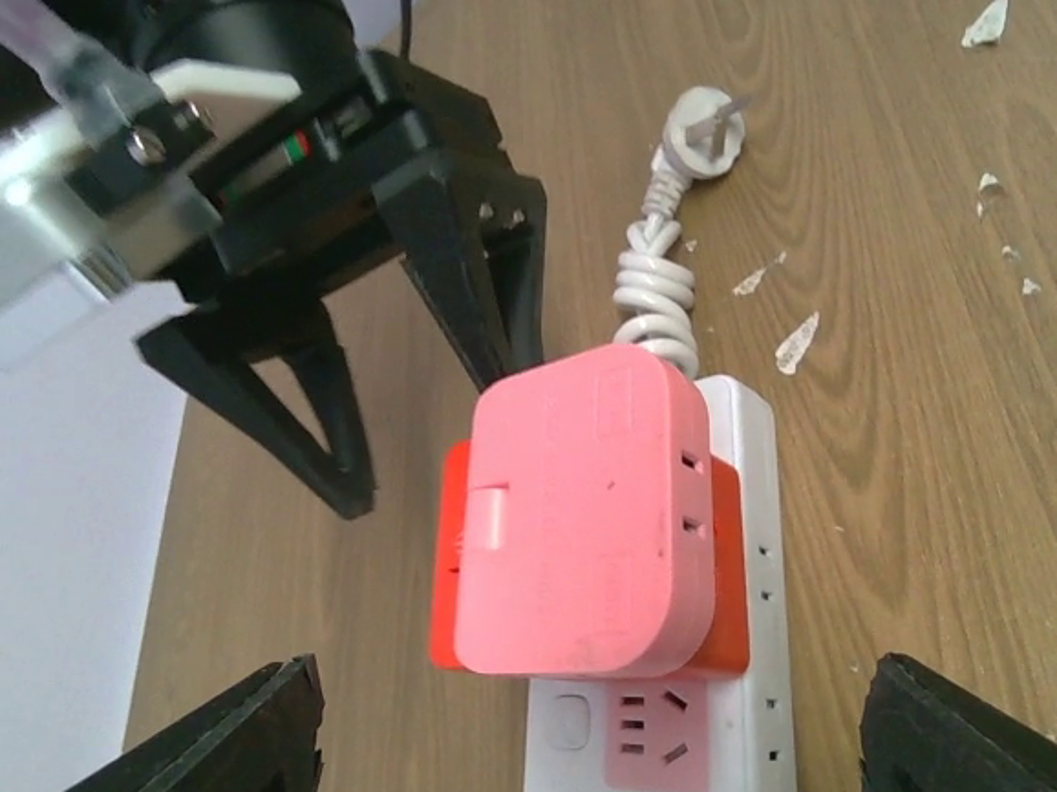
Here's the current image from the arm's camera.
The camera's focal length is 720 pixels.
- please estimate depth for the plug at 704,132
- ~10.7 in
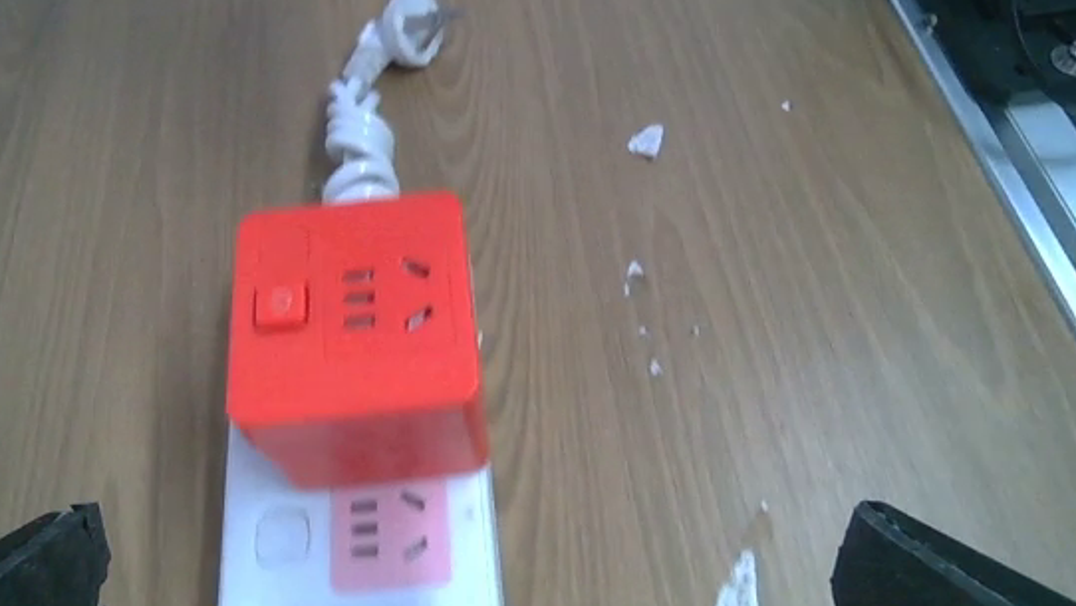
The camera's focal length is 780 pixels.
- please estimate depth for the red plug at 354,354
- ~7.2 in
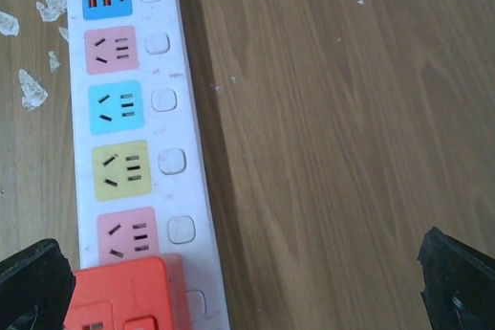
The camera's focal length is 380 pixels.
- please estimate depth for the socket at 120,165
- ~9.0 in
